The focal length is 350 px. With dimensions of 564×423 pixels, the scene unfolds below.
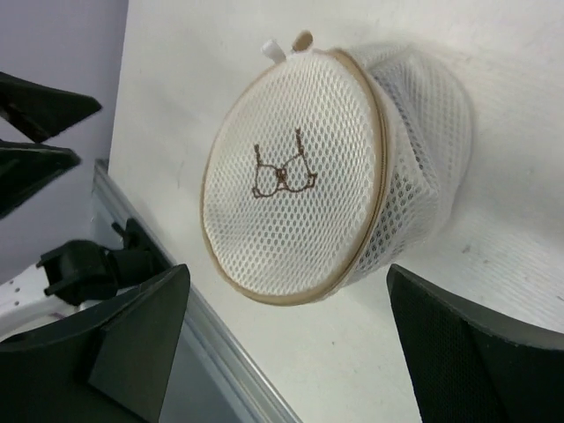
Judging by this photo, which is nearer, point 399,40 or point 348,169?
point 348,169

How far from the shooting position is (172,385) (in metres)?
0.605

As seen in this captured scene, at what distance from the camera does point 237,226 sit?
243 millimetres

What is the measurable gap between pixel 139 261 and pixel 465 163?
1.577 feet

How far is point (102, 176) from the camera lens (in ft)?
2.324

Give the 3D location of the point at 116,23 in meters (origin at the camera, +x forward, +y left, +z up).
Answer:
(0.608, 0.306, 0.344)

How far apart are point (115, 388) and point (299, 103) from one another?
0.173 meters

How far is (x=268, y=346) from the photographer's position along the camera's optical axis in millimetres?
410

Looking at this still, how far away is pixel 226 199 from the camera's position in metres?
0.255

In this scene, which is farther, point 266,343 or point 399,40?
point 266,343

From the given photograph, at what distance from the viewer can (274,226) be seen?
220 mm

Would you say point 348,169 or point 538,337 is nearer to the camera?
point 538,337

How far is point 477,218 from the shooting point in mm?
238

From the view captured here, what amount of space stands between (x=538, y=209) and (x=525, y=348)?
0.622 feet

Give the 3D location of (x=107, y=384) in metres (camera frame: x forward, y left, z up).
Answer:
(0.082, 0.044, -0.040)

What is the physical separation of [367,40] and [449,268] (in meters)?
0.191

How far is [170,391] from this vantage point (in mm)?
614
